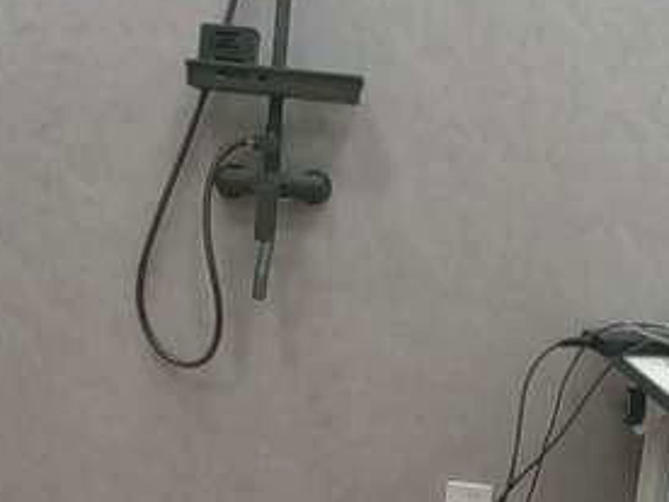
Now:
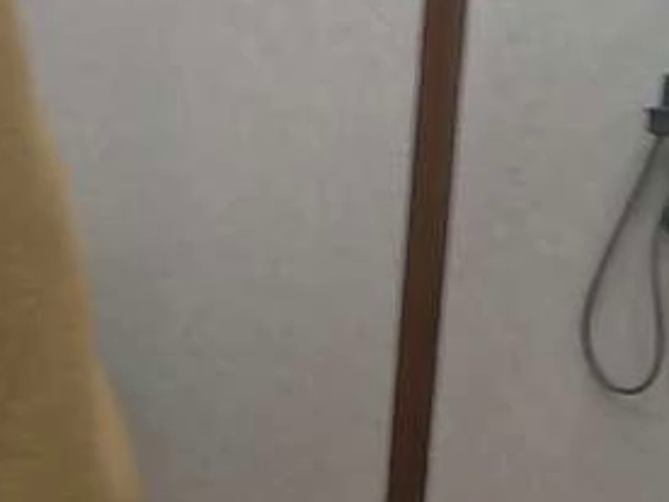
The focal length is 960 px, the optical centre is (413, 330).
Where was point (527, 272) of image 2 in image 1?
[69, 241]
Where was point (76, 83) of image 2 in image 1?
out of view
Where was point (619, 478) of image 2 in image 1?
[188, 456]
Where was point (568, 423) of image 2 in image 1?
[129, 403]
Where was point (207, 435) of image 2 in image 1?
out of view
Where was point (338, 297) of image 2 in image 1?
out of view
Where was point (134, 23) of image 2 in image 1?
out of view
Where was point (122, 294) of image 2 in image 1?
out of view
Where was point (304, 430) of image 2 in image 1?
out of view
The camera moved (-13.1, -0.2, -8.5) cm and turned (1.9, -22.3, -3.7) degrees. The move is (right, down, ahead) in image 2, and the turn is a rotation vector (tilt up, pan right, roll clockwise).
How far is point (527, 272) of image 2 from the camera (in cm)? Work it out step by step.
Match in image 1: (69, 241)
Lens distortion: small
Corrected for the turn = (69, 241) rotated by (-1.9, 22.3, 3.7) degrees = (461, 269)
Disparity in x = 461 - 527 = -66 px
Pixels from centre = 461 - 413 = 48 px
Depth = (focal length * move right - pixels from centre * move ahead) / disparity = (960 * (-13.1) - 48 * (-8.5)) / (-66) = (-12576 - (-408)) / (-66) = -12168 / (-66) = 184.4 cm
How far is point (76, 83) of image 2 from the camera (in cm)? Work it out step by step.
Match in image 1: out of view, so can't triangulate
Depth by eye ~ 211.4 cm
